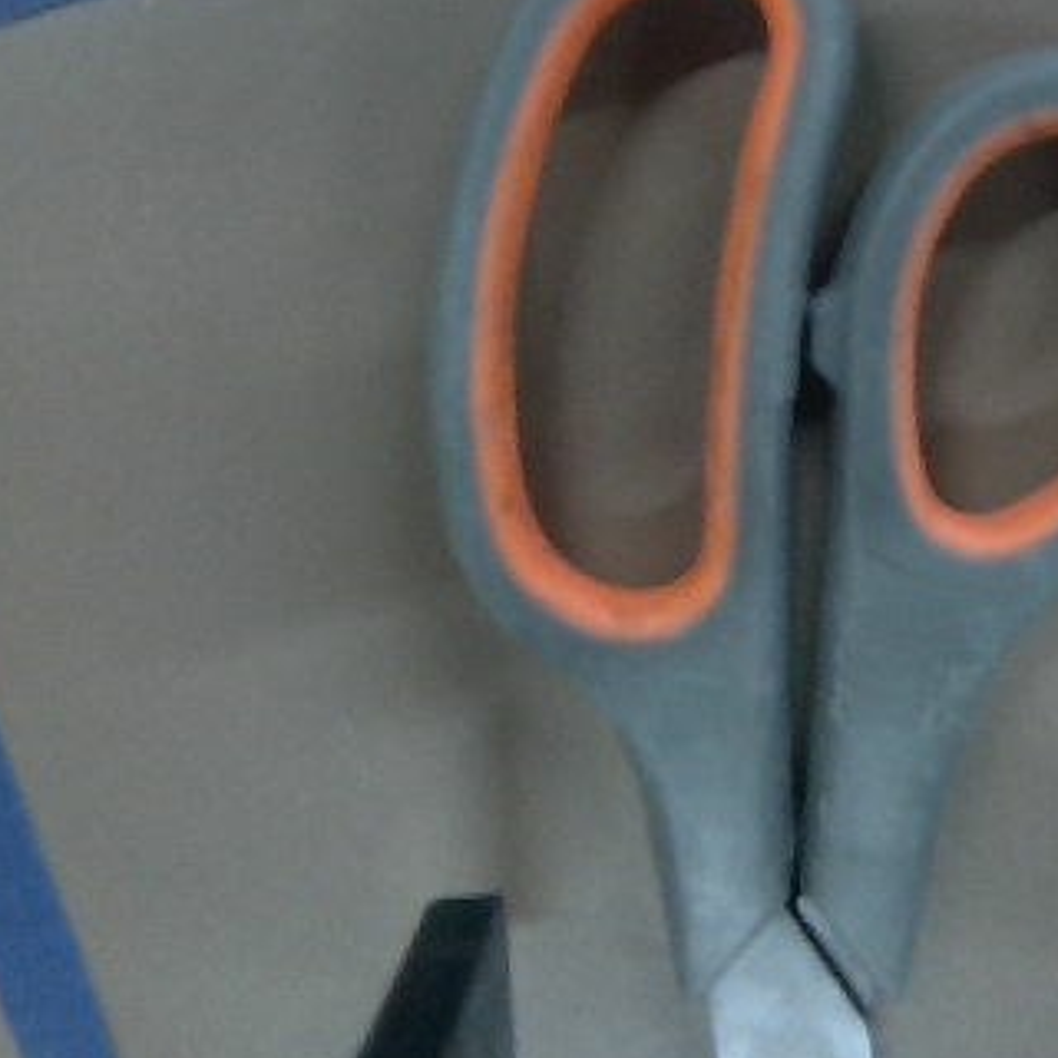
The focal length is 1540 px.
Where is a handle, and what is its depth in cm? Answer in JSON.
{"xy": [682, 662], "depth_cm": 14.6}
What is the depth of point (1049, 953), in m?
0.16
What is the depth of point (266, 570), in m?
0.15
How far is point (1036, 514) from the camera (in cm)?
14.5
